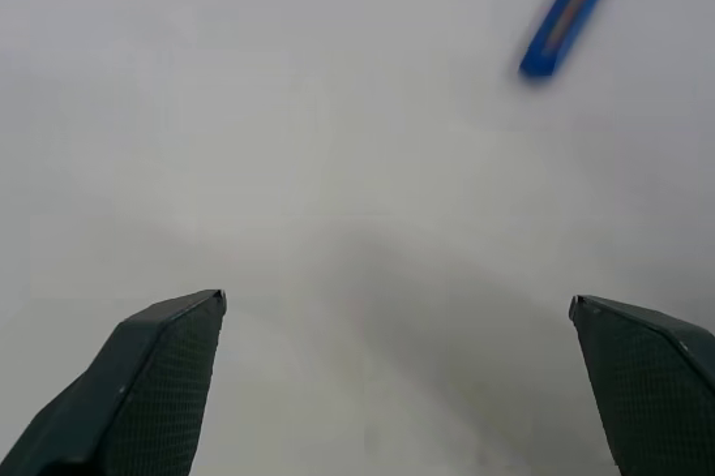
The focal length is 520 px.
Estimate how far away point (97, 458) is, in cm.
5.7
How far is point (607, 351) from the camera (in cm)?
8.9
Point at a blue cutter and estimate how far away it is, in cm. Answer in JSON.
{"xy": [569, 21], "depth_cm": 19.2}
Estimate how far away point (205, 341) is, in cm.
9.3
